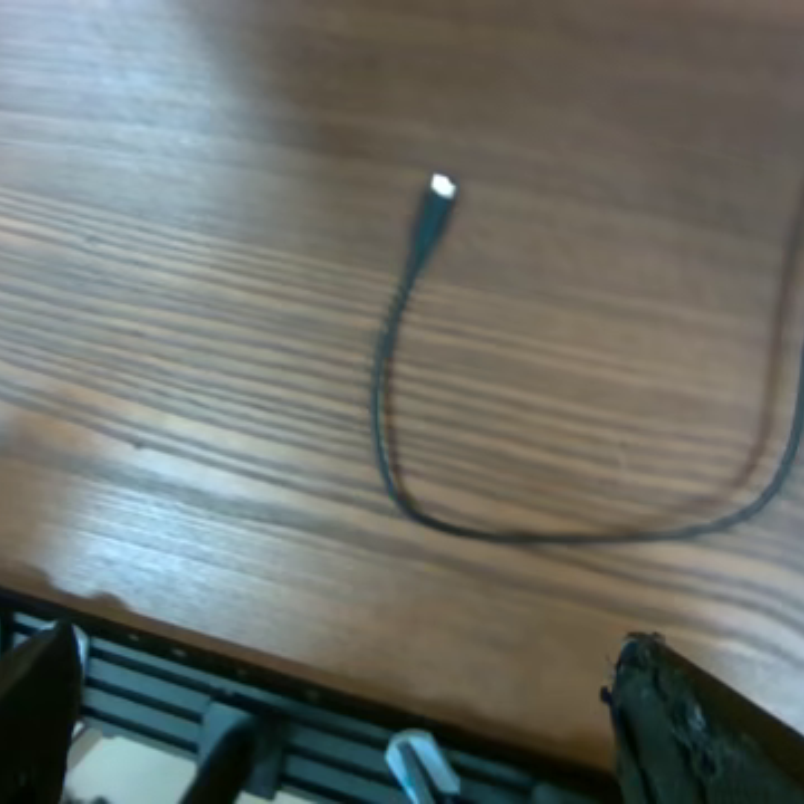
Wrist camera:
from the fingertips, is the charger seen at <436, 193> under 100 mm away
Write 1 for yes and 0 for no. 0
